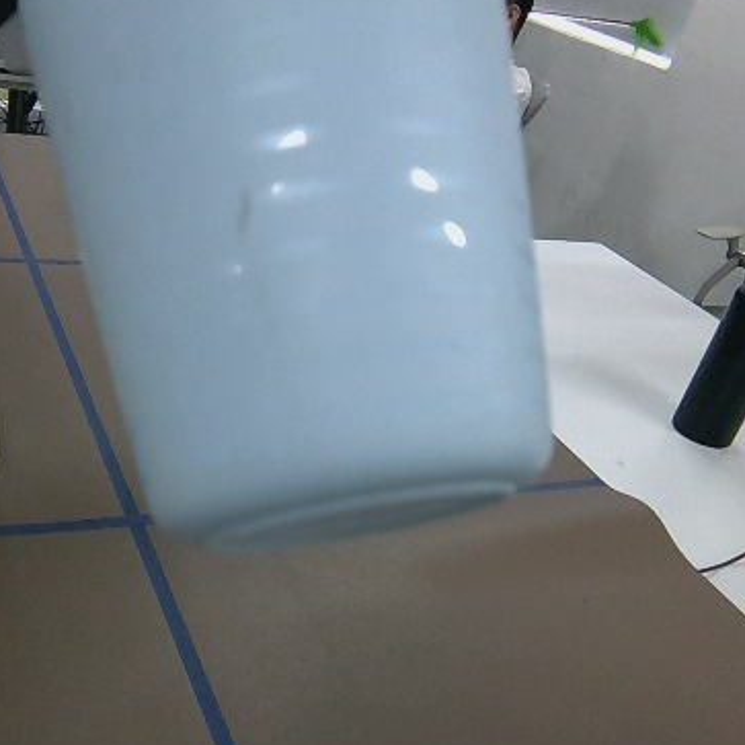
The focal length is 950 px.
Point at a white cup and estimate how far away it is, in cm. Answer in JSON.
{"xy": [284, 124], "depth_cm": 14.2}
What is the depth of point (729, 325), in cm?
105.3
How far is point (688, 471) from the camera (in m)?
1.040
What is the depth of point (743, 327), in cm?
103.8
